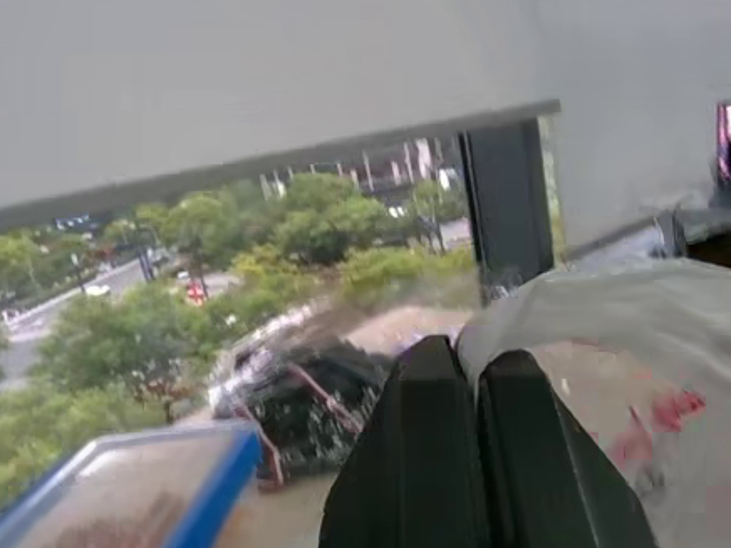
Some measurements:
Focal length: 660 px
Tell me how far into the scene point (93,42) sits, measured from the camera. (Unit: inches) 26.8 inches from the camera.
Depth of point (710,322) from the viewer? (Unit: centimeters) The depth is 9.7 centimeters.
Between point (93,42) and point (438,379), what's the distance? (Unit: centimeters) Somewhere around 70.5 centimeters.
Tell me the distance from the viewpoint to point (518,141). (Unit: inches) 45.6 inches from the camera.
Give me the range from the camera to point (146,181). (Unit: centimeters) Close to 73.0 centimeters.
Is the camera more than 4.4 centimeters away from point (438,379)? yes
